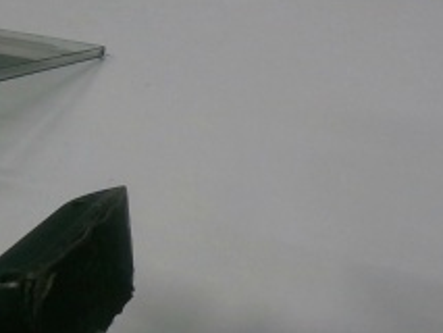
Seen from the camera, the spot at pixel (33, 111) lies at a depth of 226 mm.
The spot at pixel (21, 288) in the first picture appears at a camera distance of 63 mm.
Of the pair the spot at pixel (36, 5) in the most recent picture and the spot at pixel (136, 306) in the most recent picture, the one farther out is the spot at pixel (36, 5) in the most recent picture.
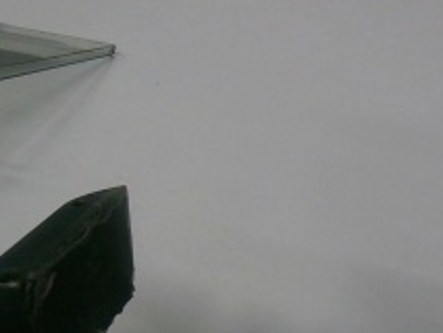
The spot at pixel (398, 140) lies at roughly 206 mm from the camera.
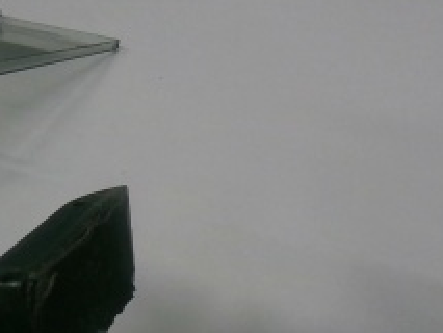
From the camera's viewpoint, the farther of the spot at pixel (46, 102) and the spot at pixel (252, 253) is the spot at pixel (46, 102).
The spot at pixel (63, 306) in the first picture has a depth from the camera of 71 mm.
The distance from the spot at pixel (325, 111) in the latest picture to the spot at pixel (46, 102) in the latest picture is 133 mm.
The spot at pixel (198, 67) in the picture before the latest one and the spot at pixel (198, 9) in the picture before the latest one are 82 mm apart.
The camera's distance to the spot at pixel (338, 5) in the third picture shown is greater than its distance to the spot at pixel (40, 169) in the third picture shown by 134 mm.
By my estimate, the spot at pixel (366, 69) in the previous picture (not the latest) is 258 mm from the camera.
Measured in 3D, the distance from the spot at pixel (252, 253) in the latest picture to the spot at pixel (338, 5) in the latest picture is 233 mm.
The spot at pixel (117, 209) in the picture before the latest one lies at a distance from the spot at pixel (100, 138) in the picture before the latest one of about 128 mm.
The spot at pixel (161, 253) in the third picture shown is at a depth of 157 mm.
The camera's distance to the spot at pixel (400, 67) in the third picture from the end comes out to 257 mm.
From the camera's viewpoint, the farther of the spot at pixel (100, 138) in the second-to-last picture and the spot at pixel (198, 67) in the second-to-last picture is the spot at pixel (198, 67) in the second-to-last picture.
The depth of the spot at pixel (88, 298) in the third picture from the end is 79 mm.
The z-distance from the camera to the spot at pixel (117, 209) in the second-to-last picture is 87 mm.
